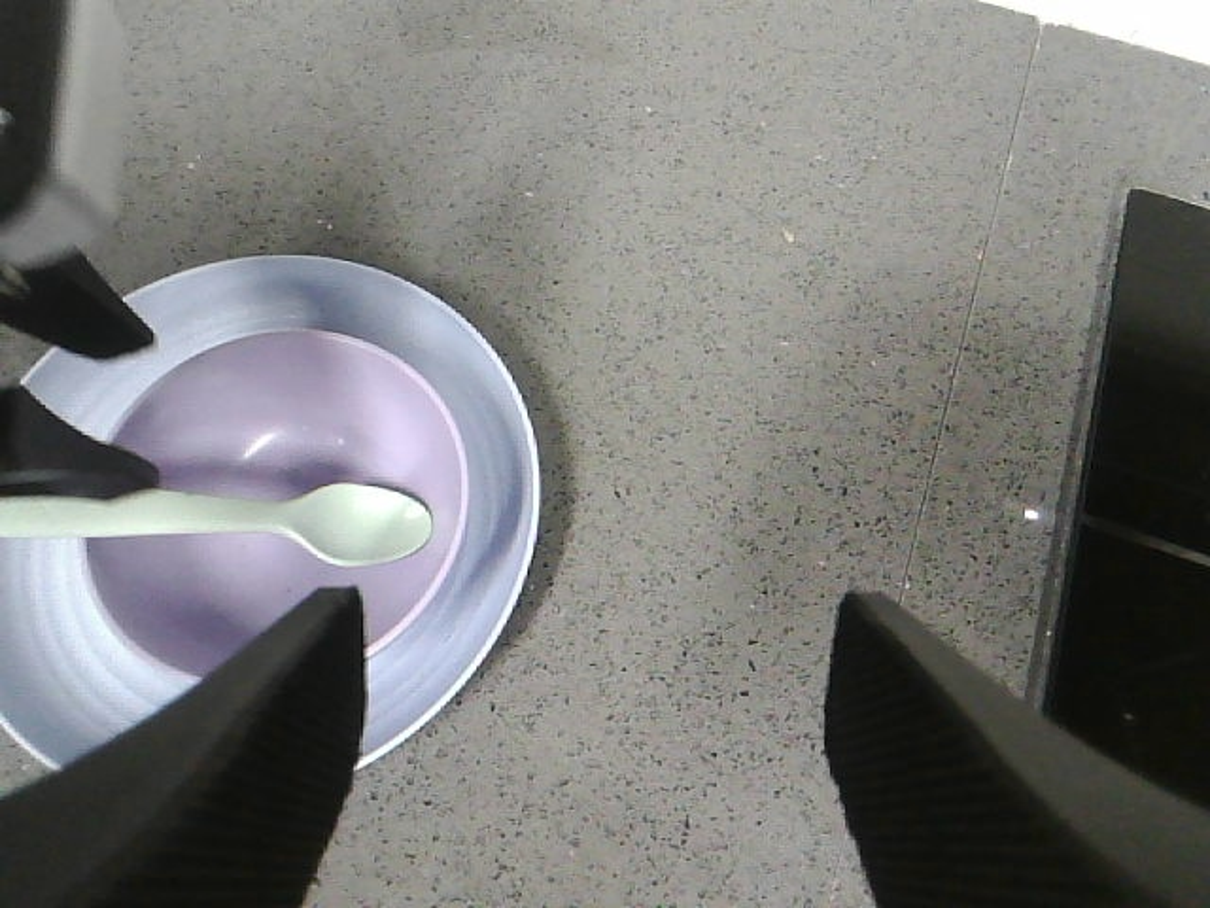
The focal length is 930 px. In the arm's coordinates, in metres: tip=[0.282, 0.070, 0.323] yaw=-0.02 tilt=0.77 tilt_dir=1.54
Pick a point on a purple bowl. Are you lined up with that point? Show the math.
Purple bowl: pixel (278, 415)
Where the gripper would land if lowered straight down: (579, 762)
Gap right in the picture ≈ -0.126 m
Gap up in the picture ≈ 0.132 m
Picture right, in the arm's axes = (cos(yaw), sin(yaw)) = (cos(-0.02), sin(-0.02)) = (1.000, -0.020)
Picture up, in the arm's axes = (-sin(yaw), cos(yaw)) = (0.020, 1.000)
Move = gap right × picture right + gap up × picture up = -0.126 × (1.000, -0.020) + 0.132 × (0.020, 1.000) = (-0.123, 0.135) m
New position = tip + move = (0.282, 0.070) + (-0.123, 0.135) = (0.159, 0.205) m
Length of the move = √((-0.123)² + 0.135²) = 0.183 m
Lined up (within 0.02 m)? 0.183 ≥ 0.02, so no
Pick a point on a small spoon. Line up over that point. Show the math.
Small spoon: pixel (350, 524)
Where the gripper would land if lowered straight down: (579, 762)
Gap right in the picture ≈ -0.091 m
Gap up in the picture ≈ 0.084 m
Picture right, in the arm's axes = (cos(yaw), sin(yaw)) = (cos(-0.02), sin(-0.02)) = (1.000, -0.020)
Picture up, in the arm's axes = (-sin(yaw), cos(yaw)) = (0.020, 1.000)
Move = gap right × picture right + gap up × picture up = -0.091 × (1.000, -0.020) + 0.084 × (0.020, 1.000) = (-0.089, 0.086) m
New position = tip + move = (0.282, 0.070) + (-0.089, 0.086) = (0.193, 0.156) m
Length of the move = √((-0.089)² + 0.086²) = 0.124 m
Already lined up (within 0.02 m)? 0.124 ≥ 0.02, so no
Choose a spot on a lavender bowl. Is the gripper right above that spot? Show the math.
Lavender bowl: pixel (295, 373)
Where the gripper would land if lowered straight down: (579, 762)
Gap right in the picture ≈ -0.117 m
Gap up in the picture ≈ 0.144 m
Picture right, in the arm's axes = (cos(yaw), sin(yaw)) = (cos(-0.02), sin(-0.02)) = (1.000, -0.020)
Picture up, in the arm's axes = (-sin(yaw), cos(yaw)) = (0.020, 1.000)
Move = gap right × picture right + gap up × picture up = -0.117 × (1.000, -0.020) + 0.144 × (0.020, 1.000) = (-0.114, 0.146) m
New position = tip + move = (0.282, 0.070) + (-0.114, 0.146) = (0.168, 0.216) m
Length of the move = √((-0.114)² + 0.146²) = 0.185 m
Lined up (within 0.02 m)? 0.185 ≥ 0.02, so no
